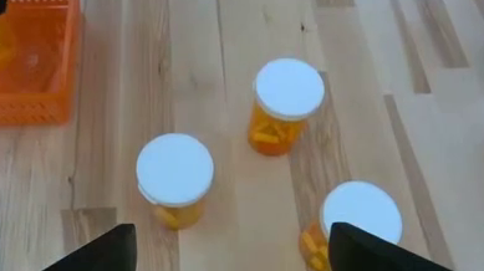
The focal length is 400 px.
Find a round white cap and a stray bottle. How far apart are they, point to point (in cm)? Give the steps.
Round white cap: pixel (360, 205), depth ≈ 22.8 cm
Stray bottle: pixel (290, 86), depth ≈ 26.0 cm
Difference across the image ≈ 8.1 cm
Depth difference = 26.0 − 22.8 = 3.2 cm
Total distance = √(difference across the image² + depth difference²) = √(8.1² + 3.2²) = 8.7 cm
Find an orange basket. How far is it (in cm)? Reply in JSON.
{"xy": [41, 18], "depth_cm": 36.0}
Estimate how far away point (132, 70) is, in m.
0.34
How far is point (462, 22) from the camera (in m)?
0.38
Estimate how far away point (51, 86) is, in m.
0.33
